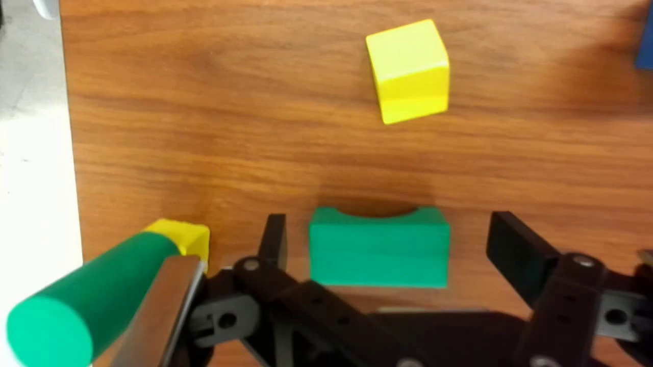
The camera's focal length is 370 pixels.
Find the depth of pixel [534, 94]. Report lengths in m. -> 0.167 m.
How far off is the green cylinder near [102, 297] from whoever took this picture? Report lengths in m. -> 0.127 m.
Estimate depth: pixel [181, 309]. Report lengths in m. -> 0.093 m.
